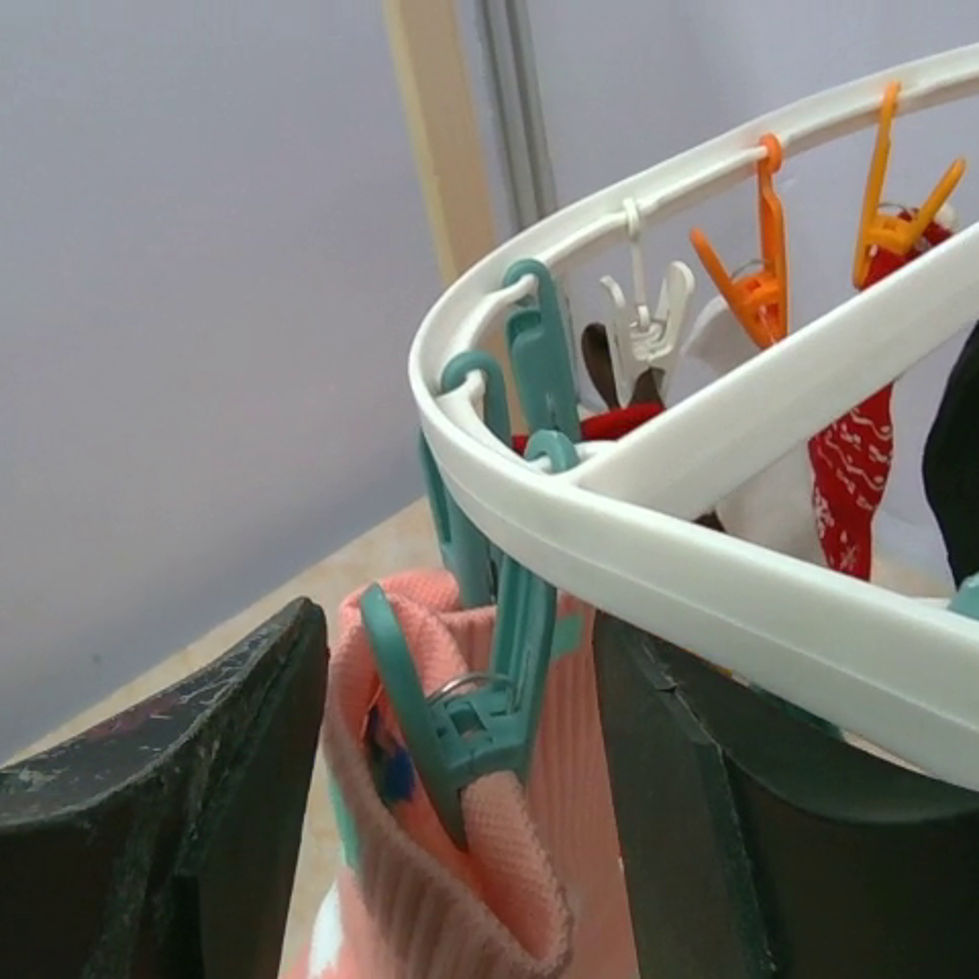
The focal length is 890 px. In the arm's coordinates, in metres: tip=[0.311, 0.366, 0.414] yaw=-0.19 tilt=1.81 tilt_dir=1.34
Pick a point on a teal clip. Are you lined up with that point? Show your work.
Teal clip: pixel (523, 612)
Spot straight below the gripper: (474, 656)
Gap right in the image ≈ 0.009 m
Gap up in the image ≈ 0.004 m
Image right, in the arm's axes = (cos(yaw), sin(yaw)) = (cos(-0.19), sin(-0.19)) = (0.982, -0.189)
Image up, in the arm's axes = (-sin(yaw), cos(yaw)) = (0.189, 0.982)
Move = gap right × image right + gap up × image up = 0.009 × (0.982, -0.189) + 0.004 × (0.189, 0.982) = (0.010, 0.002) m
Goal = tip + move = (0.311, 0.366) + (0.010, 0.002) = (0.321, 0.368) m
Length of the move = √(0.010² + 0.002²) = 0.010 m
Lined up (within 0.02 m)? 0.010 < 0.02, so yes
